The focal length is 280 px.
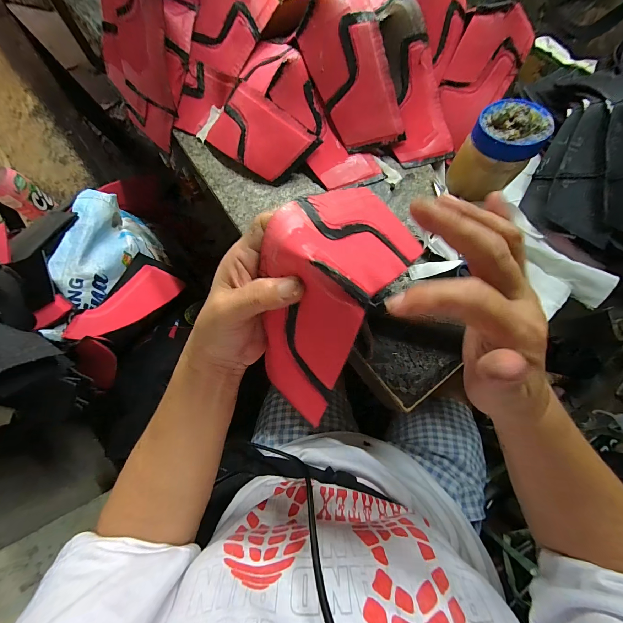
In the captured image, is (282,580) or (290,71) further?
(290,71)

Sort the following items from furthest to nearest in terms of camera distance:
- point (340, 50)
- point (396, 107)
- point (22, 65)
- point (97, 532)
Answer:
point (22, 65) > point (396, 107) > point (340, 50) > point (97, 532)

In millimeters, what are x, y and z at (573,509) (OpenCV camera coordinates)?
(190, 143, 205)

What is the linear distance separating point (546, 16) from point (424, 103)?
0.409 metres

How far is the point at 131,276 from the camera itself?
1.547ft

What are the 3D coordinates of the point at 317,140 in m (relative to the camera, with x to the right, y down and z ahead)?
(0.007, -0.212, 0.350)

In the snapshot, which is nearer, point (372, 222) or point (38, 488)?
point (372, 222)

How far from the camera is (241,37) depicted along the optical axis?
14.38 inches

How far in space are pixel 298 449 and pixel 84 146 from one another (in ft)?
2.866

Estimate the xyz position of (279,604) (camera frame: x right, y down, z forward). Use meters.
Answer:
(-0.021, 0.195, 0.188)

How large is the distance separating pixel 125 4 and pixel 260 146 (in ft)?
0.689

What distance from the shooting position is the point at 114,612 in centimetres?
18.1

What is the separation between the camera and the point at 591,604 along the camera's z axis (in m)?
0.196

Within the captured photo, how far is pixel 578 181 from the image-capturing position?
1.142ft

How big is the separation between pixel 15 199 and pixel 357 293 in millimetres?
682

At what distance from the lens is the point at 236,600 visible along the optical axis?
188 millimetres

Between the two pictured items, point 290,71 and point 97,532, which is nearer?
point 97,532

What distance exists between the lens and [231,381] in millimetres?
240

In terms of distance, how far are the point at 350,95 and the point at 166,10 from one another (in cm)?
23.9

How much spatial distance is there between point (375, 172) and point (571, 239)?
10.13 inches

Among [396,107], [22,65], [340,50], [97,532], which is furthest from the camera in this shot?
[22,65]

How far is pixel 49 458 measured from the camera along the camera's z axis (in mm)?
451

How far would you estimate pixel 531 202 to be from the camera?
382 millimetres
